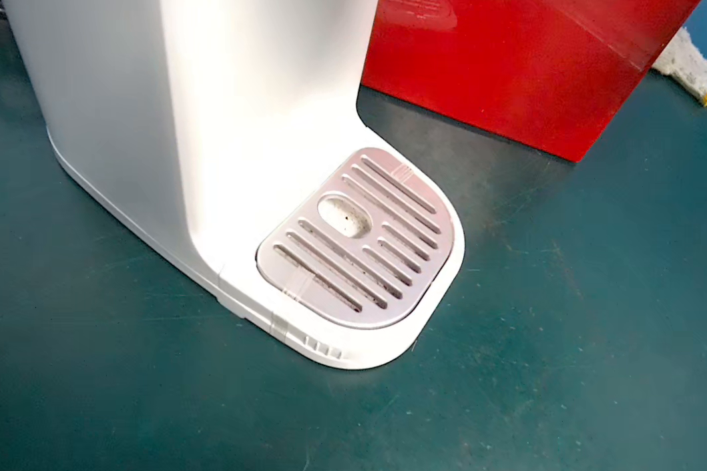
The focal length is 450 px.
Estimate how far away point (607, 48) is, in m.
0.24
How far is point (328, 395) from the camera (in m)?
0.19
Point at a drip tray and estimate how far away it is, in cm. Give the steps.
Location: (356, 253)
Endpoints: (313, 195), (417, 303)
Size in pixels = √((417 - 313)² + (303 - 195)²) = 150 px
Actual size ≈ 6.7 cm
Distance from the camera = focal length × actual size / size in pixels = 450 × 6.7 / 150 = 20.1 cm
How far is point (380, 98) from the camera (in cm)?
27.6
